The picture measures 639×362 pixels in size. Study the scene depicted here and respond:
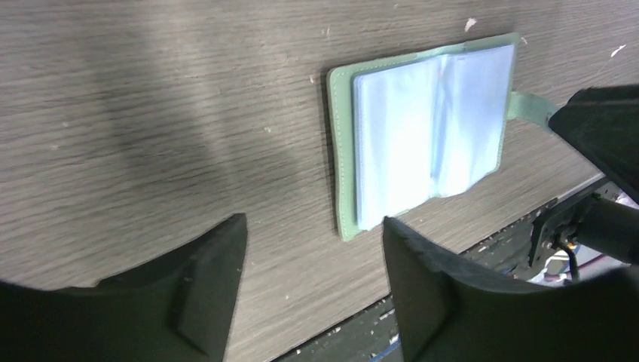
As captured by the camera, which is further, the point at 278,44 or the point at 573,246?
the point at 573,246

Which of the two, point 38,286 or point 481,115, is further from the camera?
point 481,115

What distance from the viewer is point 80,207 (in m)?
0.128

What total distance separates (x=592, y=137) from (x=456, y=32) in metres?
0.095

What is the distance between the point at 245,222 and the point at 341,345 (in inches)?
6.27

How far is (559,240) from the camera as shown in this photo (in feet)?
1.242

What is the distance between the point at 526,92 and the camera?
0.261 m

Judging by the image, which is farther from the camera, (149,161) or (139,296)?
(149,161)

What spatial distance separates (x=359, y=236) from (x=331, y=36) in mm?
125

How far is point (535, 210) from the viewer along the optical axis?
35.3 centimetres

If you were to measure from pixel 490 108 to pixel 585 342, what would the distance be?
0.227 m

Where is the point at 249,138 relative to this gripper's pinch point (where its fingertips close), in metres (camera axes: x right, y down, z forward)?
(-0.030, -0.039, 0.005)

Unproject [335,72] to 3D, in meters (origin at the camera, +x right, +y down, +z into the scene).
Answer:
(0.008, -0.054, 0.161)

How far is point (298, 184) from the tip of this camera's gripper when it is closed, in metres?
0.034

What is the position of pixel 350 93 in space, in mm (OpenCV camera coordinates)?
(16, -46, 169)

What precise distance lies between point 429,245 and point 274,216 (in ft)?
0.309

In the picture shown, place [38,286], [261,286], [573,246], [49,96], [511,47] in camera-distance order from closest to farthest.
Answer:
[49,96] < [38,286] < [261,286] < [511,47] < [573,246]

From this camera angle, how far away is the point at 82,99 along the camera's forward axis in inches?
4.55

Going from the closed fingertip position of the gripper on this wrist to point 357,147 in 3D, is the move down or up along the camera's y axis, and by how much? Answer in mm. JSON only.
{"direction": "up", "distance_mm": 37}

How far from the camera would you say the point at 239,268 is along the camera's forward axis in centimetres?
13.6

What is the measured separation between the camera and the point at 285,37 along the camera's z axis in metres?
0.146

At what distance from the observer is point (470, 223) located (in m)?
0.290

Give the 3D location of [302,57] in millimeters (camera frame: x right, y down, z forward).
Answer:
(-8, -59, 153)

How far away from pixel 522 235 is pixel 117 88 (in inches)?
15.56

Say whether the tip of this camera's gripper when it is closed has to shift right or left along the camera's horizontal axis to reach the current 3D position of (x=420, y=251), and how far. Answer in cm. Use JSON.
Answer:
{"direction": "right", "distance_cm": 3.4}

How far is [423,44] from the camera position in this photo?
0.619 feet

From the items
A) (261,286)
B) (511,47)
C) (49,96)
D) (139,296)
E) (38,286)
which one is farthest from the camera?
(511,47)
